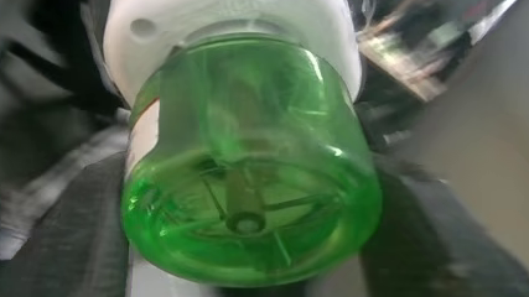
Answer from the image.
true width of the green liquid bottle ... 0.037 m.
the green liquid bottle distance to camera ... 0.072 m.
